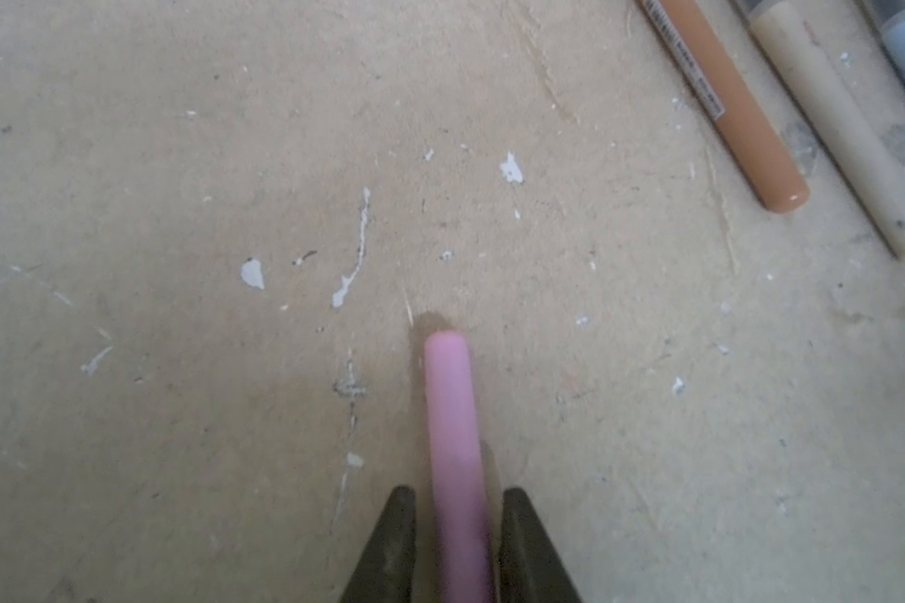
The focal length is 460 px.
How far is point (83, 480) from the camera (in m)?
0.10
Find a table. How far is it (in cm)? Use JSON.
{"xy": [91, 207], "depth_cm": 11.3}
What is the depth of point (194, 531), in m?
0.10
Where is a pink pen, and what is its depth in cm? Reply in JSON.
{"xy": [447, 407], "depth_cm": 10.0}
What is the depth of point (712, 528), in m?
0.10
